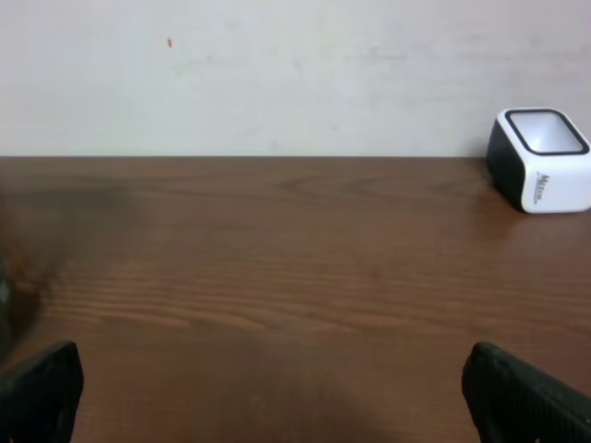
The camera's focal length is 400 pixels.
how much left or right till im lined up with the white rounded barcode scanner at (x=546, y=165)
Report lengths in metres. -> right 0.289 metres
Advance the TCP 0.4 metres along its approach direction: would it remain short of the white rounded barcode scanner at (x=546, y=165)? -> no
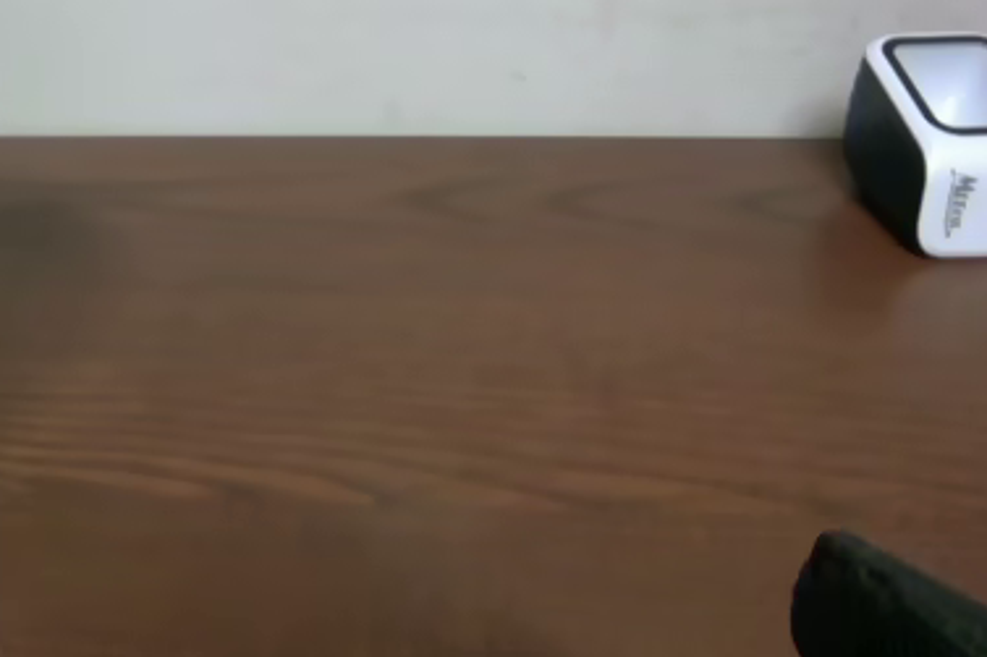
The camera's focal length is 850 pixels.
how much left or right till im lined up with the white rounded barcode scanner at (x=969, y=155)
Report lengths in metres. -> right 0.289 metres
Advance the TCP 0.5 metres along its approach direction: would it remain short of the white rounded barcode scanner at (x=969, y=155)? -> no
